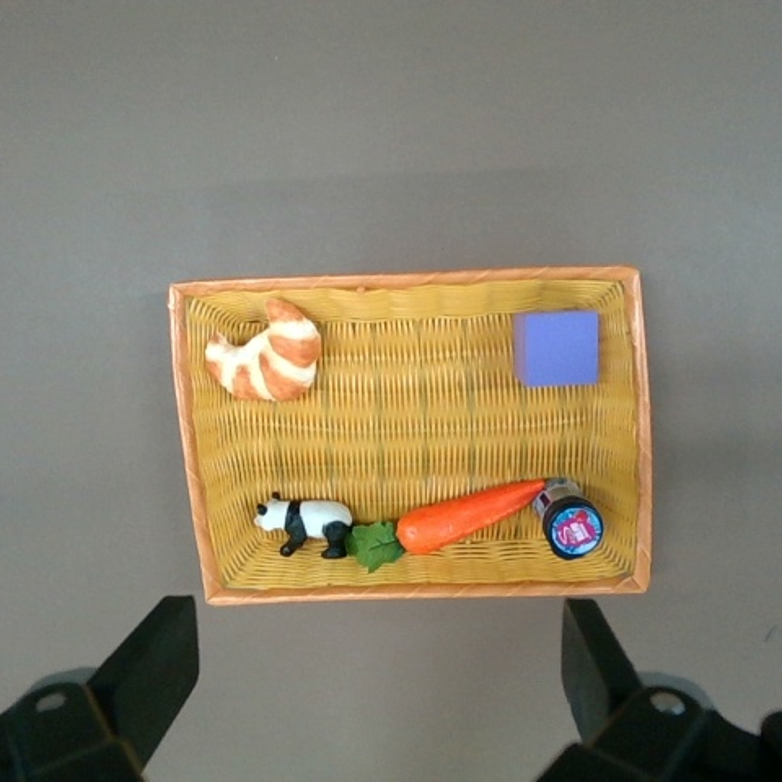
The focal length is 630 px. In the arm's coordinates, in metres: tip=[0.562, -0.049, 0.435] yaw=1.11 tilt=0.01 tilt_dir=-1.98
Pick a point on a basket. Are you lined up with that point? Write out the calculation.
Basket: at (416, 416)
Spot straight below the gripper: (414, 423)
Offset right in the picture ≈ 0.001 m
Offset up in the picture ≈ 0.006 m
Picture right, in the arm's axes = (cos(yaw), sin(yaw)) = (cos(1.11), sin(1.11)) = (0.445, 0.896)
Picture up, in the arm's axes = (-sin(yaw), cos(yaw)) = (-0.896, 0.445)
Move = offset right × picture right + offset up × picture up = 0.001 × (0.445, 0.896) + 0.006 × (-0.896, 0.445) = (-0.005, 0.004) m
Goal = tip + move = (0.562, -0.049) + (-0.005, 0.004) = (0.557, -0.045) m
Length of the move = √((-0.005)² + 0.004²) = 0.006 m
Lined up (within 0.02 m)? 0.006 < 0.02, so yes
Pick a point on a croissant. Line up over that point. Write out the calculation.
Croissant: at (271, 367)
Spot straight below the gripper: (414, 423)
Offset right in the picture ≈ -0.122 m
Offset up in the picture ≈ 0.057 m
Picture right, in the arm's axes = (cos(yaw), sin(yaw)) = (cos(1.11), sin(1.11)) = (0.445, 0.896)
Picture up, in the arm's axes = (-sin(yaw), cos(yaw)) = (-0.896, 0.445)
Move = offset right × picture right + offset up × picture up = -0.122 × (0.445, 0.896) + 0.057 × (-0.896, 0.445) = (-0.105, -0.084) m
Goal = tip + move = (0.562, -0.049) + (-0.105, -0.084) = (0.457, -0.133) m
Length of the move = √((-0.105)² + (-0.084)²) = 0.134 m
Lined up before moving (within 0.02 m)? 0.134 ≥ 0.02, so no
